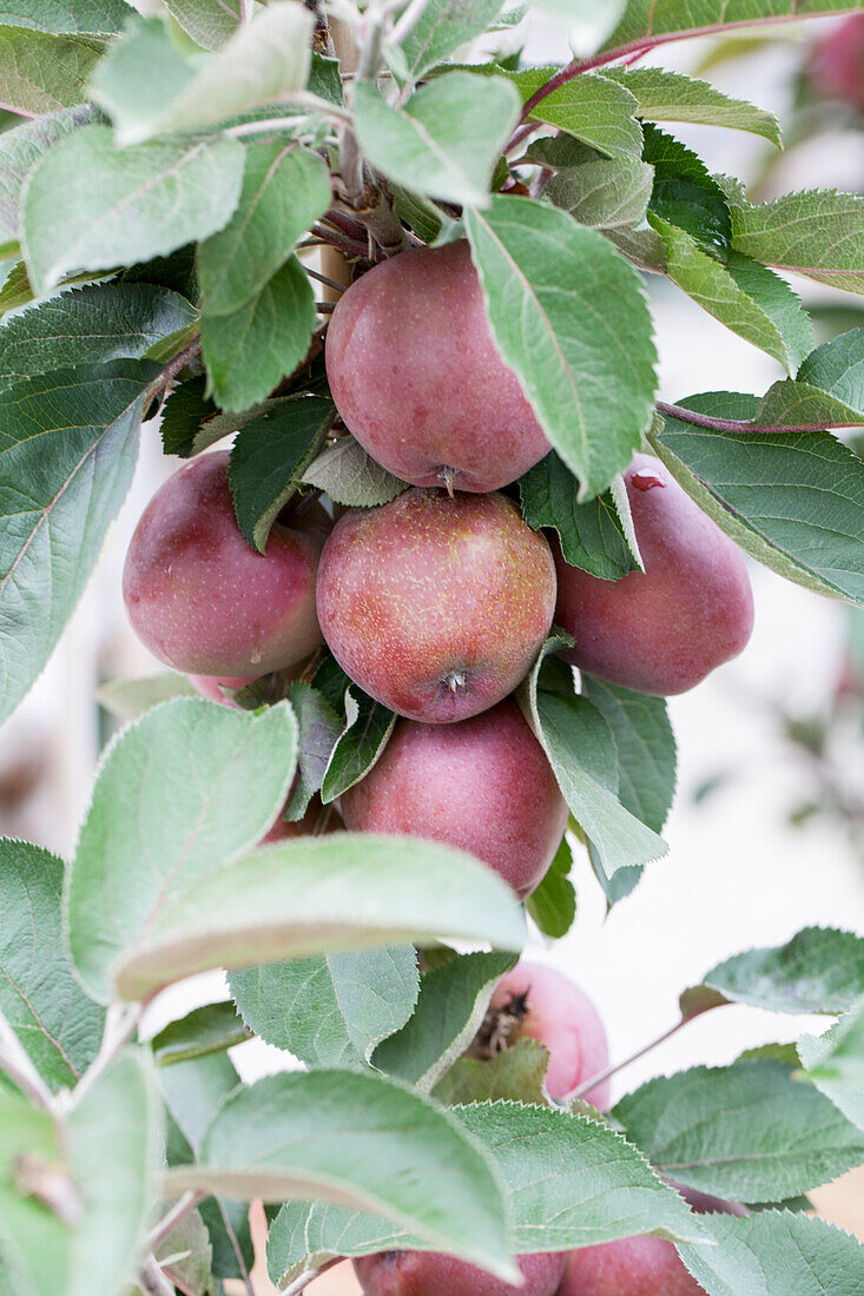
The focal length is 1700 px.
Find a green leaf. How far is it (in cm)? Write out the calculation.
Position in the image: (322, 905)
Edge pixels: (124, 956), (501, 881)
Size in the image = √((501 − 124)² + (956 − 881)²) = 384 px
True size ≈ 9.0 cm
Distance = focal length × true size / size in the image = 1700 × 9.0 / 384 = 39.8 cm
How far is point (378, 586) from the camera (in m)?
0.549
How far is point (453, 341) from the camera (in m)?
0.498
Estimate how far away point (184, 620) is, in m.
0.585
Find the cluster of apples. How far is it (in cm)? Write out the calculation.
Position in the image: (435, 573)
Edge pixels: (211, 454), (673, 692)
Size in the image = √((673 − 211)² + (692 − 454)²) = 520 px
True size ≈ 17.5 cm
Distance = focal length × true size / size in the image = 1700 × 17.5 / 520 = 57.2 cm
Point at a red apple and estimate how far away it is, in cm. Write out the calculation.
Position in the image: (429, 375)
Edge pixels: (375, 269), (489, 489)
Size in the image = √((489 − 375)² + (489 − 269)²) = 248 px
True size ≈ 7.4 cm
Distance = focal length × true size / size in the image = 1700 × 7.4 / 248 = 50.7 cm
